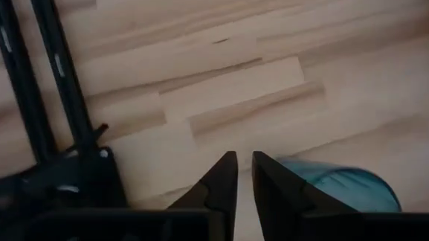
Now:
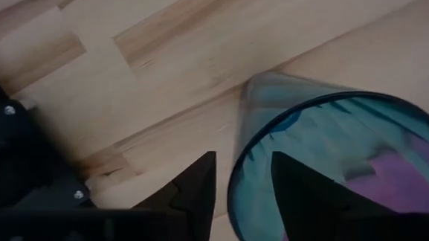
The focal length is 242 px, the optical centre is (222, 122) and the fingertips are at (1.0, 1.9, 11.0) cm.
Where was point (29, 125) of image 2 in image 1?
[111, 167]
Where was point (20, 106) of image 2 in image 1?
[111, 152]
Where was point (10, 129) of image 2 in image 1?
[96, 167]
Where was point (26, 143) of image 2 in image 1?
[103, 181]
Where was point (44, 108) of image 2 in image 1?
[120, 157]
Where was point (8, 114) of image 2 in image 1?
[102, 156]
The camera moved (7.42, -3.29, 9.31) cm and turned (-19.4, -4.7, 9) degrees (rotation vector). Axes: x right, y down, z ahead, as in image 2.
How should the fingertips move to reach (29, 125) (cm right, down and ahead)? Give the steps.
In image 1: (111, 167)
Lens distortion: small
With the camera's turn undone = (111, 167) rotated by (19.4, 4.7, -9) degrees = (137, 99)
Shift in x = 137 - 29 = 108 px
Pixels from centre = 137 - 222 = -85 px
Depth = (focal length · move right - pixels from centre · move ahead) / shift = (242 · 7.42 - (-85) · 9.31) / 108 = (1795.64 - (-791.35)) / 108 = 2586.99 / 108 = 24.0 cm
Right of the camera ≈ -19.5 cm
Down from the camera ≈ 0.3 cm
Offset = (right, down, depth) - fingertips = (-19.5, 0.3, 24.0) - (1.0, 1.9, 11.0) = (-20.5, -1.6, 13.0) cm
If I closed now, would that point be between the fingertips? no
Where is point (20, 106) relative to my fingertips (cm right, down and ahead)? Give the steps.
In image 1: (111, 152)
Lens distortion: small
With the camera's turn undone = (111, 152) rotated by (19.4, 4.7, -9) degrees = (133, 85)
Shift in x = 133 - 20 = 113 px
Pixels from centre = 133 - 222 = -89 px
Depth = (focal length · move right - pixels from centre · move ahead) / shift = (242 · 7.42 - (-89) · 9.31) / 113 = (1795.64 - (-828.59)) / 113 = 2624.23 / 113 = 23.2 cm
Right of the camera ≈ -19.7 cm
Down from the camera ≈ -1.5 cm
Offset = (right, down, depth) - fingertips = (-19.7, -1.5, 23.2) - (1.0, 1.9, 11.0) = (-20.7, -3.4, 12.2) cm
If I closed now, would that point be between the fingertips? no
